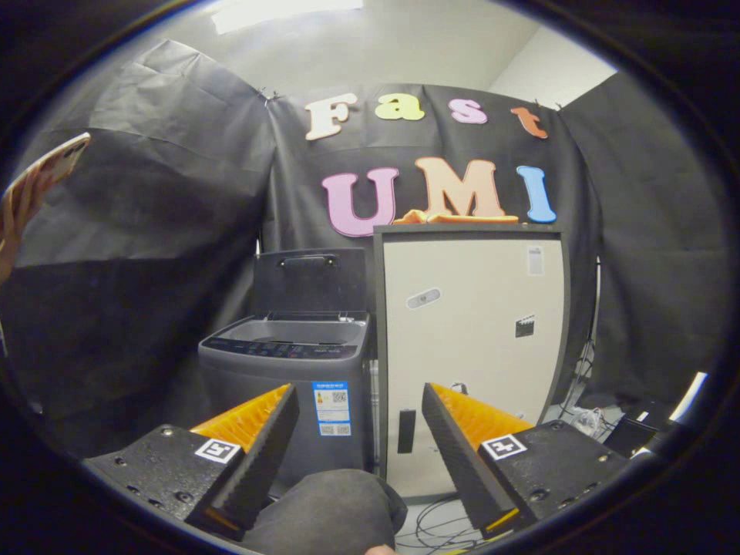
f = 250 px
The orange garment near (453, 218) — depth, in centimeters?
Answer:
38.2
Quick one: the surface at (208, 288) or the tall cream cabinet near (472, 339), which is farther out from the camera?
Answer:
surface at (208, 288)
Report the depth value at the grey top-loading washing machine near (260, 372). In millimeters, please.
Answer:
416
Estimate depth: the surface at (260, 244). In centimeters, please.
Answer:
89.8
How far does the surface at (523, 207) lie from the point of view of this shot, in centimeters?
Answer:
83.7
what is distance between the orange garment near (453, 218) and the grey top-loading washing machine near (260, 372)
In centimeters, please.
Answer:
46.8
